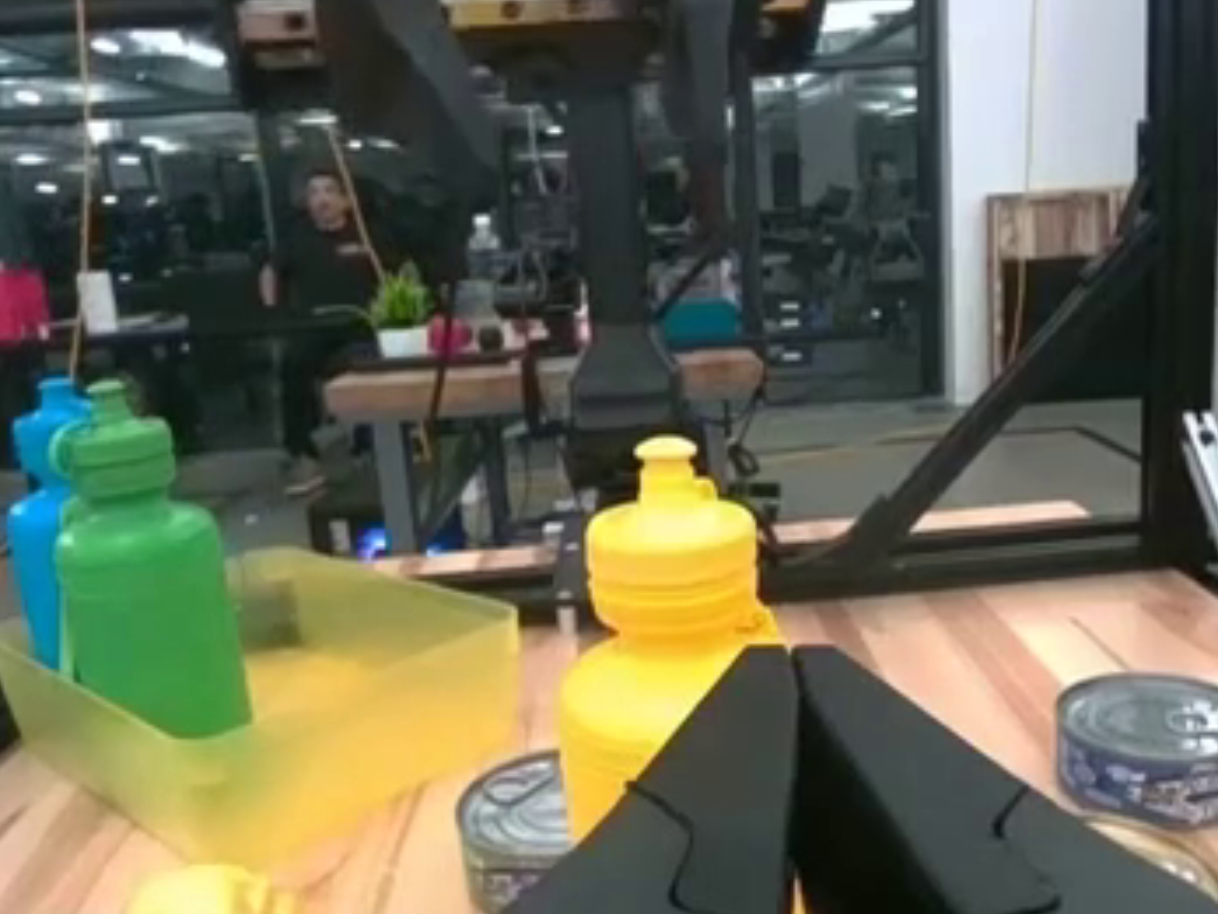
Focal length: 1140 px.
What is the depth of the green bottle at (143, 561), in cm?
50.2
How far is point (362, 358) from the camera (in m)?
2.143
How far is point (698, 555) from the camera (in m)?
0.296
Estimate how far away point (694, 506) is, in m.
0.311
